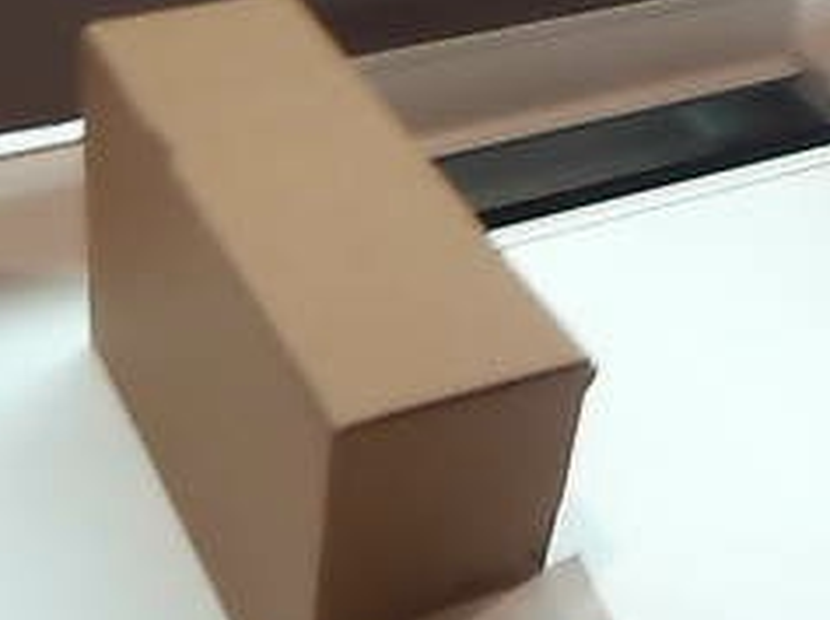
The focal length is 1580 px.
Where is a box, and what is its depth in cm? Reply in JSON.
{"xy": [351, 390], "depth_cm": 47.4}
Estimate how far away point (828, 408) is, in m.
0.75
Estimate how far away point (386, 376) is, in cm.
48.1
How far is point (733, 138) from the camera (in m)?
0.93
